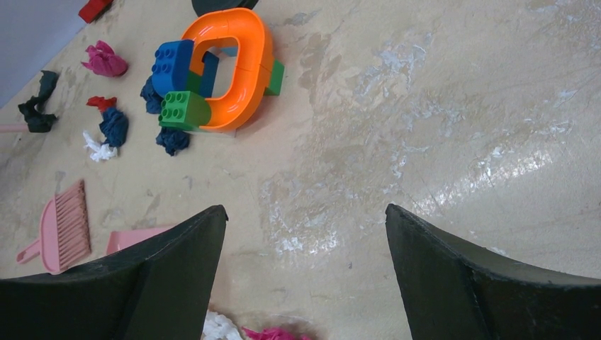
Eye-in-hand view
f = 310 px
Which way should the camera turn, right or left, for the pink dustpan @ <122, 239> to leave the frame before whatever is at the centre of the current view does?
=> Right.
Suppose the pink dustpan and a cup placed at the exact middle of the image trade positions. Which way does the cup travel, right or left?
=> Left.
Suppose a fan blew on the blue block @ <173, 52> from the side that faces the centre of the picture. Which way would it get pushed, left or right?
=> Left.
